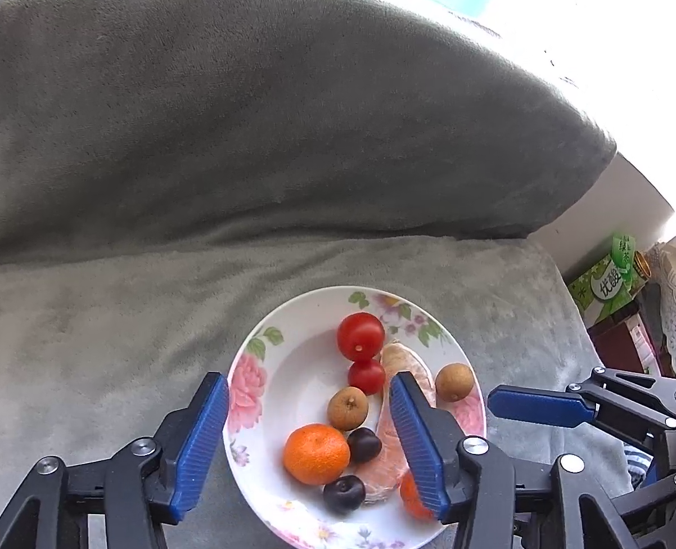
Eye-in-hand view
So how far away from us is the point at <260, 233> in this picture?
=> 28.1cm.
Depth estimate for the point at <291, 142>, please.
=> 21.8cm.
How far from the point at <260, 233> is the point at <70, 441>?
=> 21.5cm.
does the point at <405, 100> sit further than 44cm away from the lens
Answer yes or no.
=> No.
